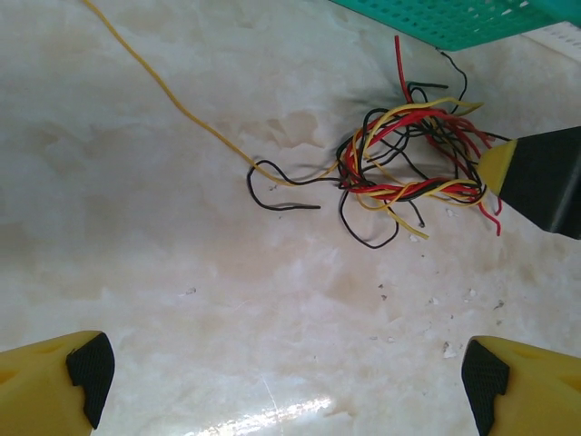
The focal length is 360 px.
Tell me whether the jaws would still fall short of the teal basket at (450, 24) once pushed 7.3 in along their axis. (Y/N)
Y.
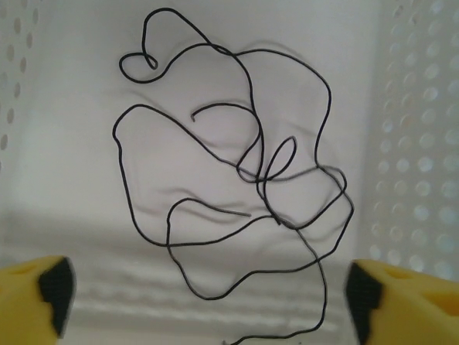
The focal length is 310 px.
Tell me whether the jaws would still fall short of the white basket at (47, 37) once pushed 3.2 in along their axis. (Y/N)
Y.
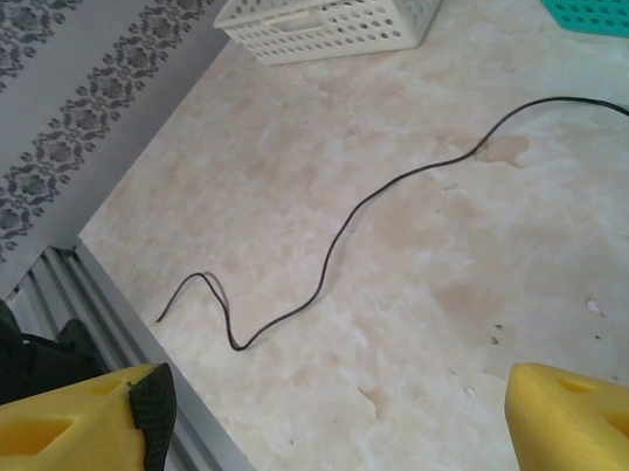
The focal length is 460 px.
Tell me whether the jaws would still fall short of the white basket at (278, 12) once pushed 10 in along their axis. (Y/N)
Y.
